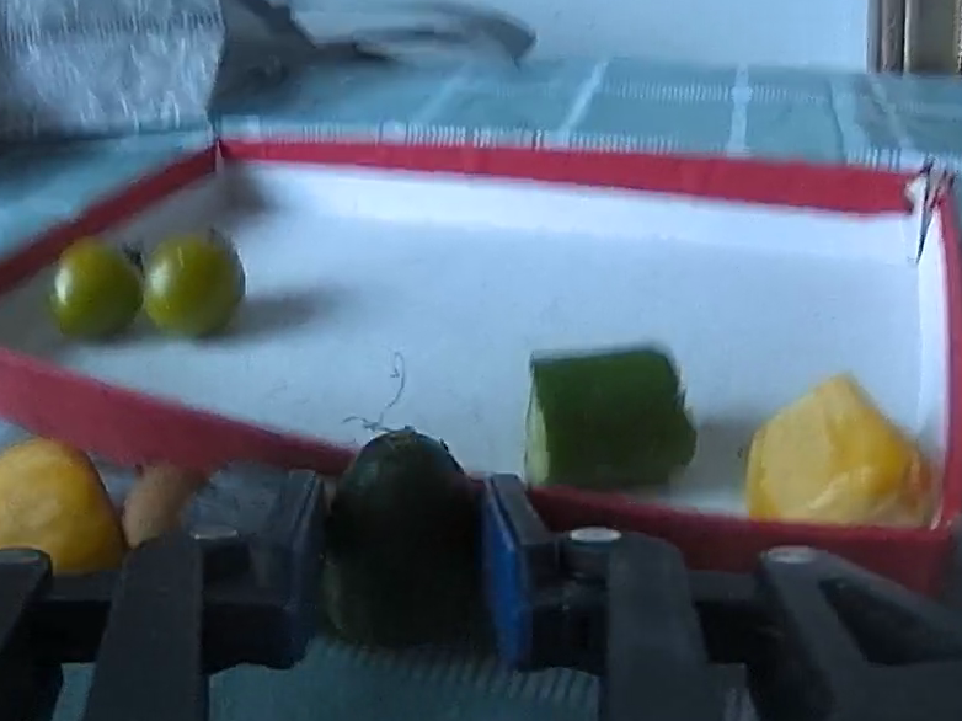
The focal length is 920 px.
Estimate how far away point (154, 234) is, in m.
0.385
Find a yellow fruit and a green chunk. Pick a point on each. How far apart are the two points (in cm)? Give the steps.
Yellow fruit: at (35, 495), depth ~ 21.0 cm
Green chunk: at (608, 417), depth ~ 21.3 cm
Difference across the image ~ 14.1 cm
Depth difference = 21.3 - 21.0 = 0.3 cm
Distance = sqrt(difference across the image**2 + depth difference**2) = sqrt(14.1**2 + 0.3**2) = 14.1 cm
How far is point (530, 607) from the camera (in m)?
0.094
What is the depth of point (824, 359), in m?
0.255
